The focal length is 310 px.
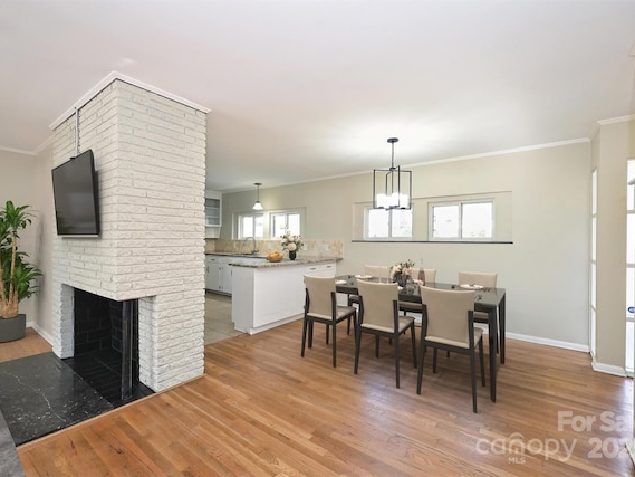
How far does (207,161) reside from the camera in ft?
16.2

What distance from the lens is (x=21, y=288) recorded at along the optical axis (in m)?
3.82

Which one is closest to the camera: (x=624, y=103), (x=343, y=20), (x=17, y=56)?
(x=343, y=20)

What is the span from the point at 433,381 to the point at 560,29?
278cm

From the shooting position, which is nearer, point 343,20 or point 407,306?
point 343,20

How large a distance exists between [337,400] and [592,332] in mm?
3107

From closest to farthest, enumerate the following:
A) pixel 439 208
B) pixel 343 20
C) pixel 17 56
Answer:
pixel 343 20
pixel 17 56
pixel 439 208

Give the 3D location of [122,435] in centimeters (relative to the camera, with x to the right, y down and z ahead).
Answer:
(-130, 130, 202)

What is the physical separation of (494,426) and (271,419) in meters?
1.59

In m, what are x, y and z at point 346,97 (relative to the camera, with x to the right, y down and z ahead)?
(0.25, -1.22, 2.65)

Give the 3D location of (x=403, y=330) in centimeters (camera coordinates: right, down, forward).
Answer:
(83, 89, 298)

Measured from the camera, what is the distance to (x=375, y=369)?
312 centimetres

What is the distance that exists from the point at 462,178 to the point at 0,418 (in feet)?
17.6

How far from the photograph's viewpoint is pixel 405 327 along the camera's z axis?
3.03 metres

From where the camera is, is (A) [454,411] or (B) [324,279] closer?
(A) [454,411]

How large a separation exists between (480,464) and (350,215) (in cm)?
416

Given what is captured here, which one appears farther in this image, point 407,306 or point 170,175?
point 407,306

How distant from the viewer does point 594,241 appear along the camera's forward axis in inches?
133

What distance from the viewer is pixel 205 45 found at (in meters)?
1.94

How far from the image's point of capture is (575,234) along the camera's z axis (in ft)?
12.2

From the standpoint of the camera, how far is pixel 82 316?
3.39m

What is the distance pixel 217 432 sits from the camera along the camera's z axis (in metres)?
2.06

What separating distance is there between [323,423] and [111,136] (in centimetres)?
269
